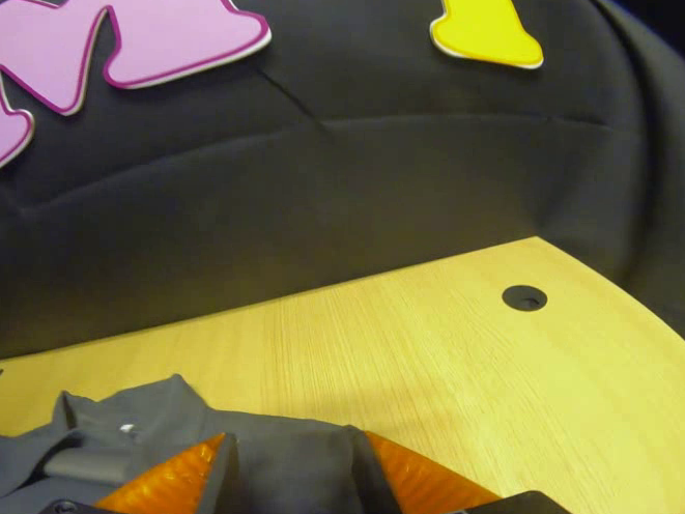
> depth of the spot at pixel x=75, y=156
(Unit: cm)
The spot at pixel x=75, y=156 sits about 23.1 cm away.
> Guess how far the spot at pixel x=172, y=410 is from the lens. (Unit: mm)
That's 240 mm.
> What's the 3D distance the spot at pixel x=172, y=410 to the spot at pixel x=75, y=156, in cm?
Just about 29.6 cm.
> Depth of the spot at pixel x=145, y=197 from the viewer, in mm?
Maybe 283 mm.
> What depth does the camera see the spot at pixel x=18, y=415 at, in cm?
It's about 24.4 cm away.
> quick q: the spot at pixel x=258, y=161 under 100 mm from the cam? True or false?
false
